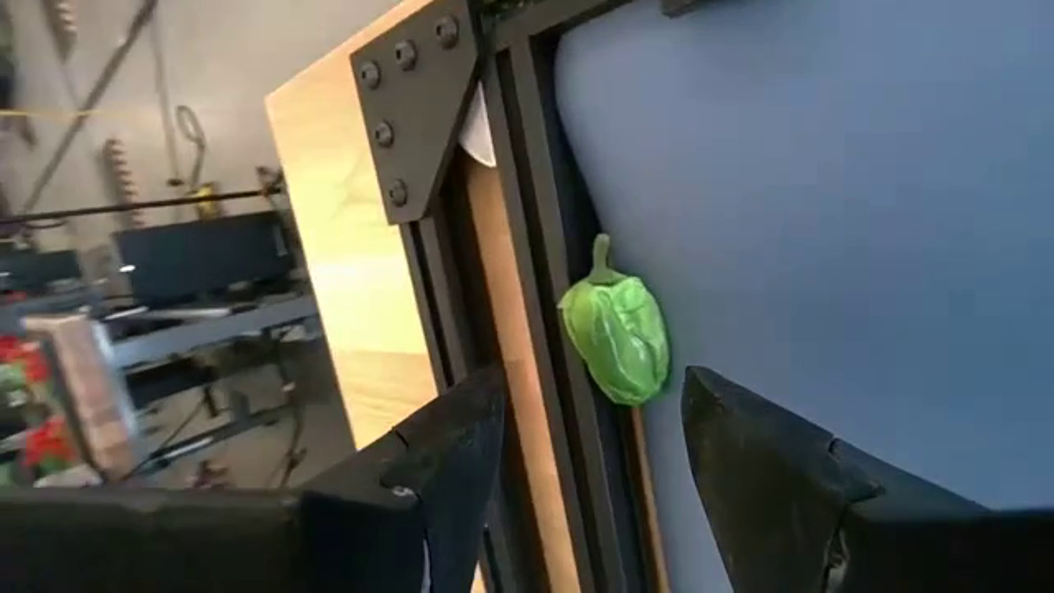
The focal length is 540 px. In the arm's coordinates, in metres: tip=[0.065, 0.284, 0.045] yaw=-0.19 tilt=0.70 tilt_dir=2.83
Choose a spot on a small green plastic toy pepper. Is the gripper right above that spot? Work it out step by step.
Small green plastic toy pepper: pixel (615, 336)
Going straight down, the gripper lands at: (666, 346)
Error right in the picture ~ -0.010 m
Error up in the picture ~ 0.002 m
Picture right, in the arm's axes = (cos(yaw), sin(yaw)) = (cos(-0.19), sin(-0.19)) = (0.982, -0.189)
Picture up, in the arm's axes = (-sin(yaw), cos(yaw)) = (0.189, 0.982)
Move = error right * picture right + error up * picture up = -0.010 * (0.982, -0.189) + 0.002 * (0.189, 0.982) = (-0.009, 0.004) m
Goal = tip + move = (0.065, 0.284) + (-0.009, 0.004) = (0.056, 0.288) m
Length of the move = sqrt((-0.009)**2 + 0.004**2) = 0.010 m
Lined up (within 0.02 m)? 0.010 < 0.02, so yes
